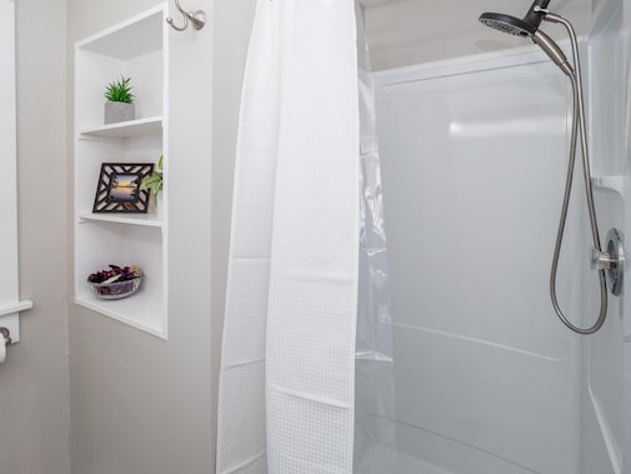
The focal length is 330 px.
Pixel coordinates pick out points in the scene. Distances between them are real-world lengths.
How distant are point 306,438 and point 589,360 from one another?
1.08 m

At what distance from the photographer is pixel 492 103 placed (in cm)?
136

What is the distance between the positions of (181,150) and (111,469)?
47.5 inches

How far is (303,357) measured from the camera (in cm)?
89

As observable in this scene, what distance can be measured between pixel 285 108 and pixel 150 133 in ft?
2.35

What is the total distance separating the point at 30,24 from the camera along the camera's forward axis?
1.11 metres

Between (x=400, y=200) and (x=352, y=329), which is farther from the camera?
(x=400, y=200)

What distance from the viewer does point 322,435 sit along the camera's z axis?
872 mm

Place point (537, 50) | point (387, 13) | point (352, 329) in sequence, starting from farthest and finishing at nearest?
point (387, 13)
point (537, 50)
point (352, 329)

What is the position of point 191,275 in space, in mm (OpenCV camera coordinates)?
(-370, 110, 981)

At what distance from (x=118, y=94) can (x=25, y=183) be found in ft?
1.53

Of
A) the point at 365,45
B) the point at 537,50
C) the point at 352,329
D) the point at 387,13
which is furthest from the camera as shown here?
the point at 387,13

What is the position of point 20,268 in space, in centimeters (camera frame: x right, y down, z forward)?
(-108, 11, 118)

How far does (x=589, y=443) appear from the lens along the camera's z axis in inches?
50.3

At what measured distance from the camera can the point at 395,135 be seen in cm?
157

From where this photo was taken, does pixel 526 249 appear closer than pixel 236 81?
No

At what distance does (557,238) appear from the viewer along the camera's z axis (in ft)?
3.93

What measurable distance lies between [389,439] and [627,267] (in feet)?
2.49

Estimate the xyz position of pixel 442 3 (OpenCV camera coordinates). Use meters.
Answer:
(0.56, -1.03, 1.43)

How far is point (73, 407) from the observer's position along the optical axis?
1381mm

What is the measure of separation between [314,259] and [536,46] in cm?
122

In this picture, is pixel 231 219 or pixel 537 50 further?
pixel 537 50

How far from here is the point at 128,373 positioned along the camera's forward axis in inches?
46.6
